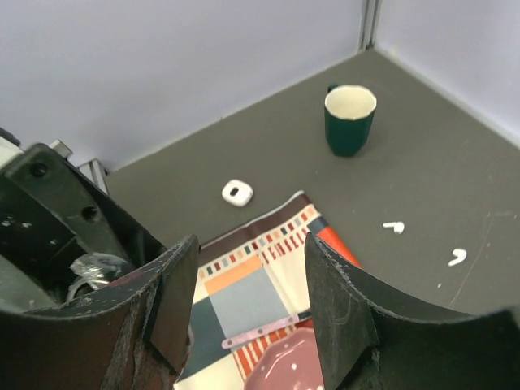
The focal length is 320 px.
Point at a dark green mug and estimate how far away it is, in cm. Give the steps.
Pixel: (351, 105)
Edge pixels: (348, 156), (351, 85)
Size in the image = √((351 − 348)² + (156 − 85)²) = 71 px
True size ≈ 12.6 cm
Distance from the camera = focal length × true size / size in the image = 320 × 12.6 / 71 = 56.8 cm
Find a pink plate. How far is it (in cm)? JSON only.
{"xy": [288, 366], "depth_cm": 42.1}
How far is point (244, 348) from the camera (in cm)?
44.9
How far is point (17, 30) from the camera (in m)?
0.48
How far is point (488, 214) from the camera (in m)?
0.51
